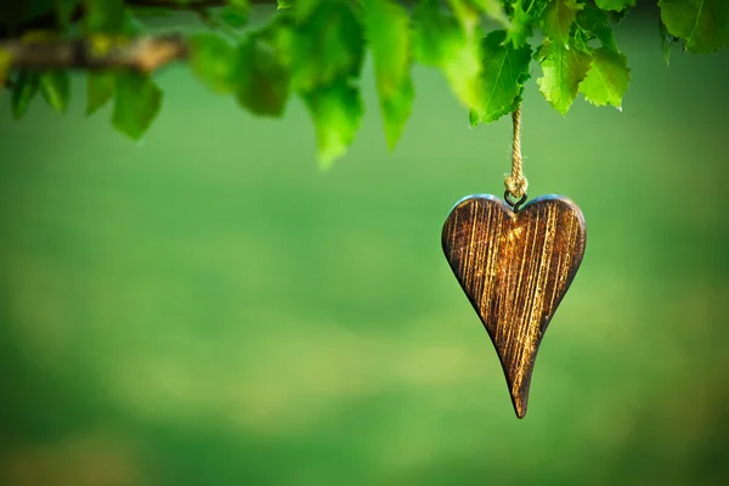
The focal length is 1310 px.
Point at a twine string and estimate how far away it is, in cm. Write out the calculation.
Position in the image: (516, 160)
Edge pixels: (516, 105), (516, 198)
Apparent size = 198 − 105 = 93 px
True size ≈ 4.6 cm
Distance = focal length × true size ÷ apparent size = 1310 × 4.6 ÷ 93 = 64.8 cm
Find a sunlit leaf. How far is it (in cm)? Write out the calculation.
Position in the image: (501, 77)
Edge pixels: (492, 120), (506, 32)
Apparent size = √((506 − 492)² + (120 − 32)²) = 89 px
True size ≈ 3.8 cm
Distance = focal length × true size ÷ apparent size = 1310 × 3.8 ÷ 89 = 55.9 cm
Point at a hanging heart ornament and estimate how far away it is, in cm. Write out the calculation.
Position in the image: (515, 267)
Edge pixels: (515, 112), (518, 416)
Apparent size = √((518 − 515)² + (416 − 112)²) = 304 px
True size ≈ 14.6 cm
Distance = focal length × true size ÷ apparent size = 1310 × 14.6 ÷ 304 = 62.9 cm
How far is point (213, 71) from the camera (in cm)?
42.2
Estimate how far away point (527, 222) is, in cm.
63.1
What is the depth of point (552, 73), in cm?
57.1
